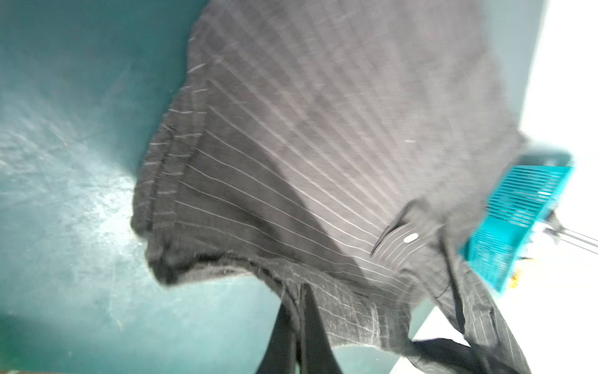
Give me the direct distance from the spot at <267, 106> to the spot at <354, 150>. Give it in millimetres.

85mm

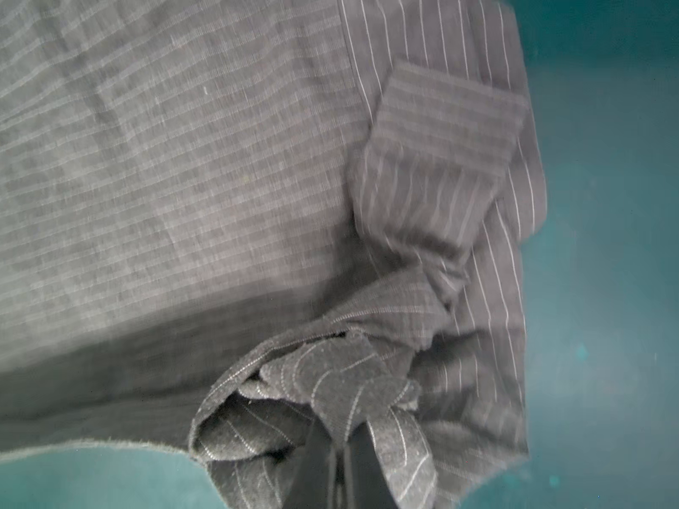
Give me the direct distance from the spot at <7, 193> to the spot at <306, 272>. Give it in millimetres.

250mm

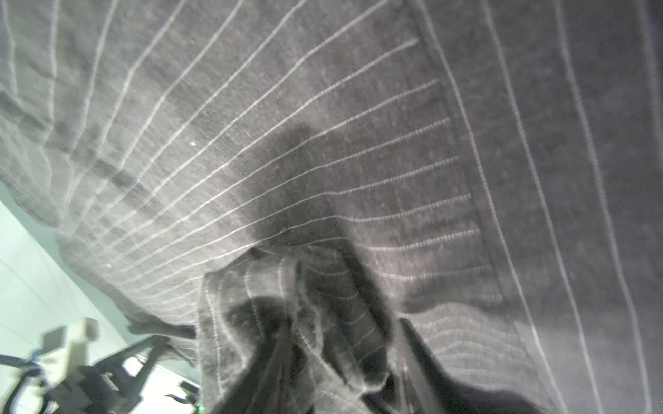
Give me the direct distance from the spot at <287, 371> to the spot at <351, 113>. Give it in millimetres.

86mm

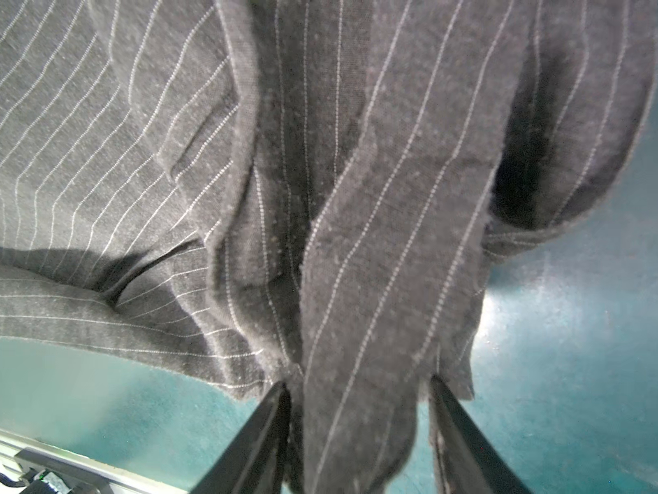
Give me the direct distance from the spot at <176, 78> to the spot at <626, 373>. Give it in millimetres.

213mm

